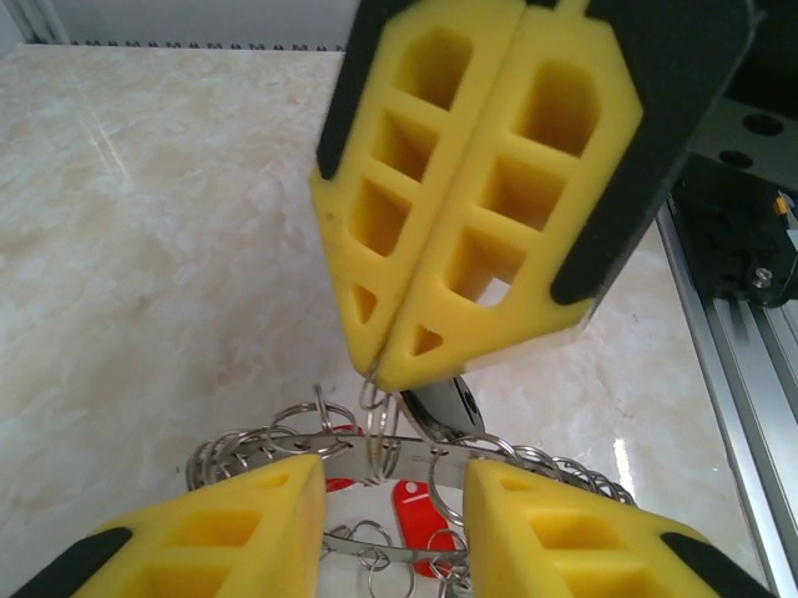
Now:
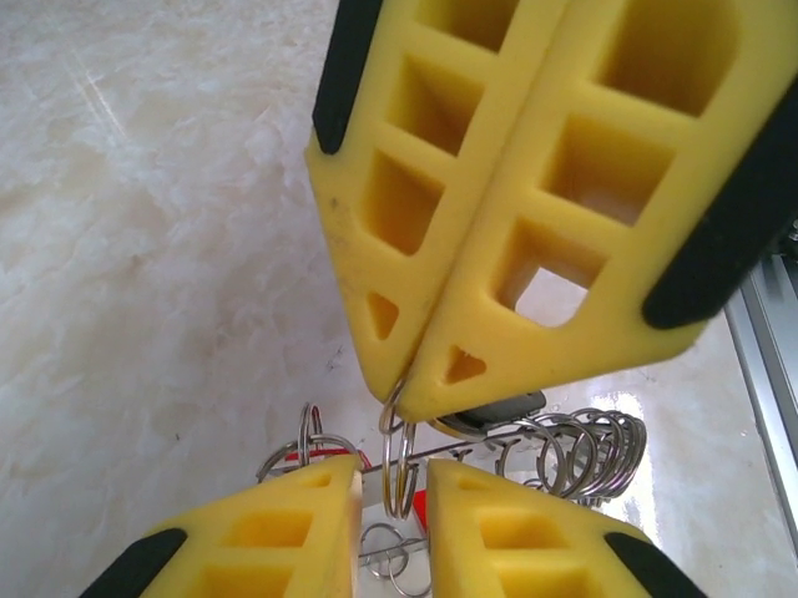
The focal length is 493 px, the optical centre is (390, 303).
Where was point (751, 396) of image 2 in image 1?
[722, 433]
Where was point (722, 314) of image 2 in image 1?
[694, 355]
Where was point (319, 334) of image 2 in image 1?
[315, 372]
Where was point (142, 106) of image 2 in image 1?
[153, 157]
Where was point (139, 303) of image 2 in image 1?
[144, 341]
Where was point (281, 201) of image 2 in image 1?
[281, 247]
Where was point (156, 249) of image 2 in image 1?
[162, 291]
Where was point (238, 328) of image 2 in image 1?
[238, 365]
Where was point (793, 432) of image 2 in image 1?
[762, 467]
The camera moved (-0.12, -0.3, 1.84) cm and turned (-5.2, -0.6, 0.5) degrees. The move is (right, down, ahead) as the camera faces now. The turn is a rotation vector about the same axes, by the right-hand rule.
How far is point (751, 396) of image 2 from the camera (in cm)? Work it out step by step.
In image 1: (722, 433)
Lens distortion: small
With the camera's turn undone = (722, 433) rotated by (5.2, 0.6, -0.5) degrees = (724, 384)
Shift in x = 724 - 751 = -27 px
Pixels from centre = 724 - 390 = 334 px
Depth = (focal length * move right - pixels from centre * move ahead) / shift = (493 * (-0.12) - 334 * 1.84) / (-27) = (-59.16 - 614.56) / (-27) = -673.72 / (-27) = 25.0 cm
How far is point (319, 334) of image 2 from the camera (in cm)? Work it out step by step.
In image 1: (315, 372)
Lens distortion: small
With the camera's turn undone = (315, 372) rotated by (5.2, 0.6, -0.5) degrees = (321, 327)
Shift in y = 327 - 334 = -7 px, too small to triangulate
Estimated depth: about 28.0 cm
